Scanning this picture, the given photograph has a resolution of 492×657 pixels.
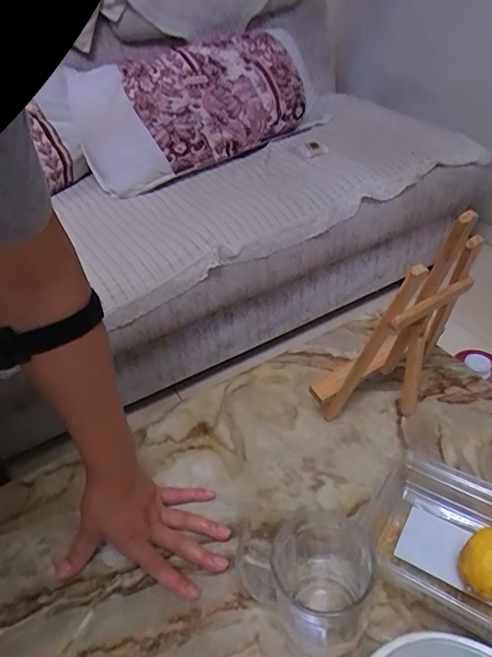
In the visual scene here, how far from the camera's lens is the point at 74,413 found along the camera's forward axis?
43.0 centimetres

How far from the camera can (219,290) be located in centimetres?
111.5

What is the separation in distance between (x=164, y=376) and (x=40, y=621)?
0.789m

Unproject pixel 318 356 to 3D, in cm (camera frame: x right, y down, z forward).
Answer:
(10.7, 4.1, 70.0)

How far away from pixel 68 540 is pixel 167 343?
0.665 metres

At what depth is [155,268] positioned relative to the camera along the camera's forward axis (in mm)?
1016

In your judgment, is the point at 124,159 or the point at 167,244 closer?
the point at 167,244

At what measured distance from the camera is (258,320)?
129.4 cm

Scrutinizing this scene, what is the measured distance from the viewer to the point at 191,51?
1327 millimetres

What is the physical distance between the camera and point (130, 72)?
125.6cm

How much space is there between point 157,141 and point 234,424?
33.62 inches

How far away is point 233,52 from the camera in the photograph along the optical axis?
1349 mm

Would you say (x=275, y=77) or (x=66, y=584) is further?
(x=275, y=77)

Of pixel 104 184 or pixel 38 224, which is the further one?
pixel 104 184

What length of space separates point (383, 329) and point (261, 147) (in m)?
1.059

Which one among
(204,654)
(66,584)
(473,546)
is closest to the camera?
(473,546)

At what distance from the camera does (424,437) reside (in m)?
0.577

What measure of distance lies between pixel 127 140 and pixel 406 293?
40.31 inches

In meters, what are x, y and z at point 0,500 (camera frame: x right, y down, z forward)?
(-0.295, 0.207, 0.575)

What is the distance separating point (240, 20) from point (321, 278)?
0.912 meters

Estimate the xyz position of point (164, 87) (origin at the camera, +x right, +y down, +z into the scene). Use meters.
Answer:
(-0.212, -0.624, 1.237)

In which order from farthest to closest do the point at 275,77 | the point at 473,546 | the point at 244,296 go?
the point at 275,77, the point at 244,296, the point at 473,546

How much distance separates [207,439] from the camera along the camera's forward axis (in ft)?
1.976
